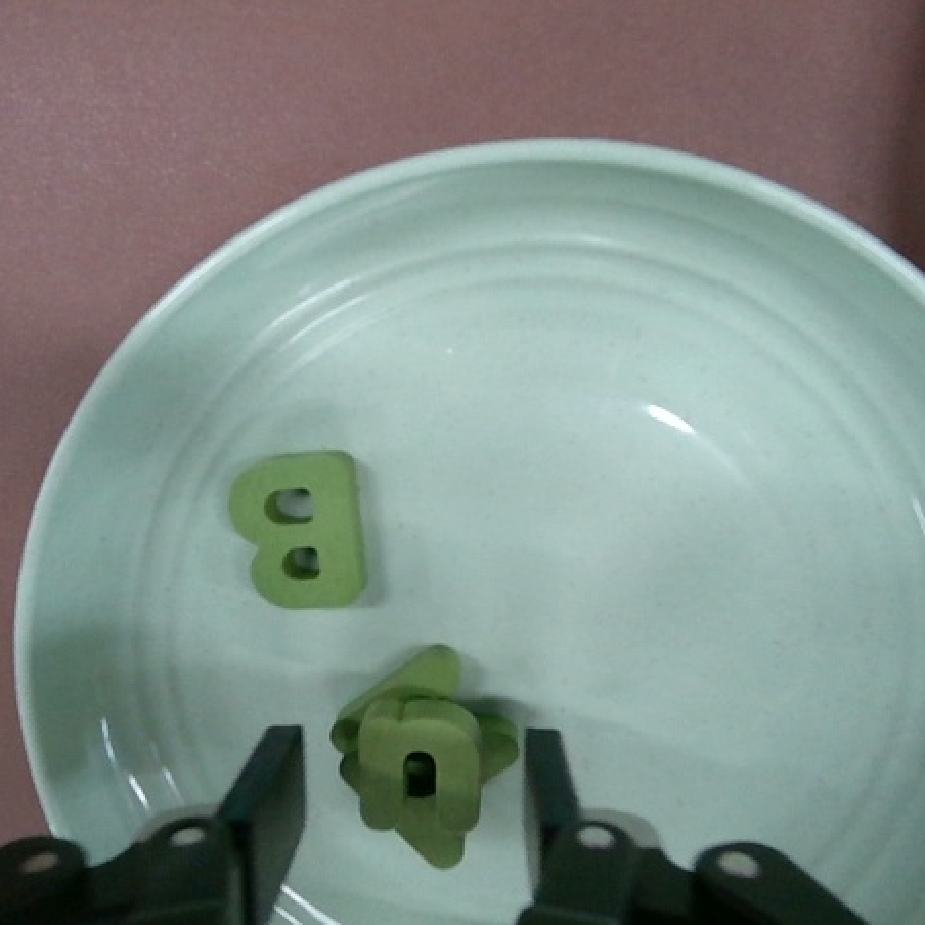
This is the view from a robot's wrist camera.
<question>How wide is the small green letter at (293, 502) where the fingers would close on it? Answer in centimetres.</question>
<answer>2 centimetres</answer>
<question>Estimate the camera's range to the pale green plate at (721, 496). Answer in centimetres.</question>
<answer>16 centimetres</answer>
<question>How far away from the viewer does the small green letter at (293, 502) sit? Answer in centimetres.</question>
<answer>16 centimetres</answer>
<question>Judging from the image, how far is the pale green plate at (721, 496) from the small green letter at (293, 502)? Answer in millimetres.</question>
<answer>87 millimetres</answer>
